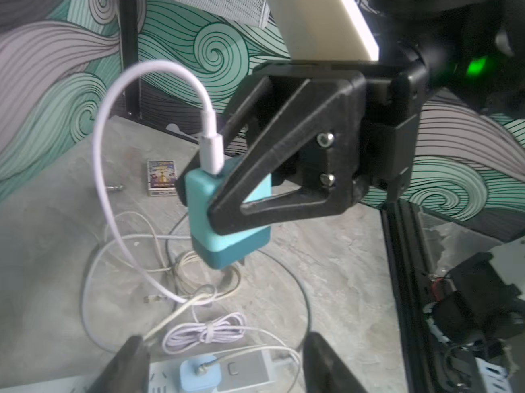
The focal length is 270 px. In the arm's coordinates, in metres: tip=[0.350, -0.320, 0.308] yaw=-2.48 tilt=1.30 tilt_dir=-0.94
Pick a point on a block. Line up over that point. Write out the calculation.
Block: pixel (231, 240)
Where the gripper would land: below the picture
Offset right in the picture ≈ 0.003 m
Offset up in the picture ≈ 0.042 m
Picture right, in the arm's axes = (cos(yaw), sin(yaw)) = (cos(-2.48), sin(-2.48)) = (-0.789, -0.614)
Picture up, in the arm's axes = (-sin(yaw), cos(yaw)) = (0.614, -0.789)
Move = offset right * picture right + offset up * picture up = 0.003 * (-0.789, -0.614) + 0.042 * (0.614, -0.789) = (0.023, -0.035) m
New position = tip + move = (0.350, -0.320) + (0.023, -0.035) = (0.373, -0.355) m
Distance to move = sqrt(0.023^2 + (-0.035)^2) = 0.042 m
Lined up already (within 0.02 m)? 0.042 >= 0.02, so no
